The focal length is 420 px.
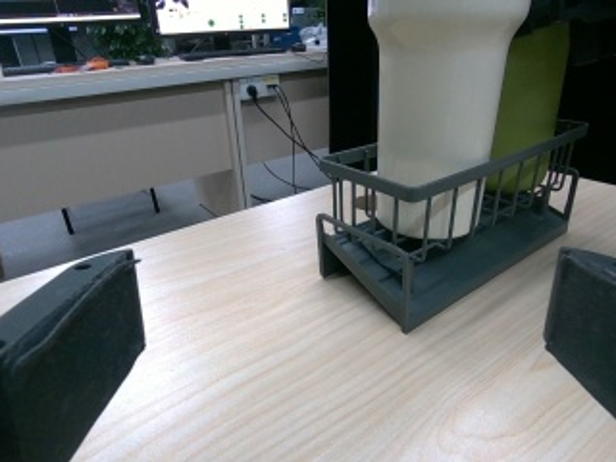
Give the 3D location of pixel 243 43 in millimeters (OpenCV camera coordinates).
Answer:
(-296, -861, 1912)

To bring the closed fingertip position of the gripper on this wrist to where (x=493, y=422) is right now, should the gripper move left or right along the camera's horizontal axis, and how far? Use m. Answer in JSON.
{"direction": "right", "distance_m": 0.088}

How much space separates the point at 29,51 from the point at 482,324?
14.080 ft

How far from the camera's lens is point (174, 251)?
41.4 centimetres

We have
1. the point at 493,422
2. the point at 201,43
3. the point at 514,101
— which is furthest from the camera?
the point at 201,43

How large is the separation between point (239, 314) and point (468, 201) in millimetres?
186

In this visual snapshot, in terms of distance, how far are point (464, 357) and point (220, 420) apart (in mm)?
153

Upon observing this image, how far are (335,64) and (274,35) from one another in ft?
2.042

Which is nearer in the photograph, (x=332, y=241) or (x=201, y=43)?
(x=332, y=241)

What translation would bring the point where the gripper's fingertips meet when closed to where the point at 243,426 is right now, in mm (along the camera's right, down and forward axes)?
(-45, 97, 110)

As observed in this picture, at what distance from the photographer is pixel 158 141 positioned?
1514 millimetres

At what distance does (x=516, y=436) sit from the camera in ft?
0.692

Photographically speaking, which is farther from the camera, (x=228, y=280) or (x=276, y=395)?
(x=228, y=280)

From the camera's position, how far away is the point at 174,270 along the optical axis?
38.0cm

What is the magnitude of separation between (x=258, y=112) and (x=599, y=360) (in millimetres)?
1719

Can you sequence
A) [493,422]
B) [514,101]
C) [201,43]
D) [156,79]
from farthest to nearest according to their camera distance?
[201,43] > [156,79] > [514,101] > [493,422]

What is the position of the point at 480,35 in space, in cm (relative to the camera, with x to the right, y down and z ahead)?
(9.9, -11.3, 23.9)

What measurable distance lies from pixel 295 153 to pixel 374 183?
165.5cm

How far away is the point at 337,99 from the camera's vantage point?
5.096 feet

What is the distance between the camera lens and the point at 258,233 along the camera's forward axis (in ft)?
1.451

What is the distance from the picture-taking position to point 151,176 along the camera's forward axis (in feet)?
5.072

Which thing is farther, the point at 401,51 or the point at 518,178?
the point at 518,178

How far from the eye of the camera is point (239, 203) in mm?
1811

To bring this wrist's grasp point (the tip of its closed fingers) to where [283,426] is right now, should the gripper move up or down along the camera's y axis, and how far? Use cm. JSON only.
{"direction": "down", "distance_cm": 9.7}

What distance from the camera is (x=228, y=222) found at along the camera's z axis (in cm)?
47.4

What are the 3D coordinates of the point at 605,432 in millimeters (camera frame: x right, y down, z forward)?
(151, 103, 210)

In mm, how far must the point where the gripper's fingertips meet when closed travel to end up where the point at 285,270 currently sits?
260
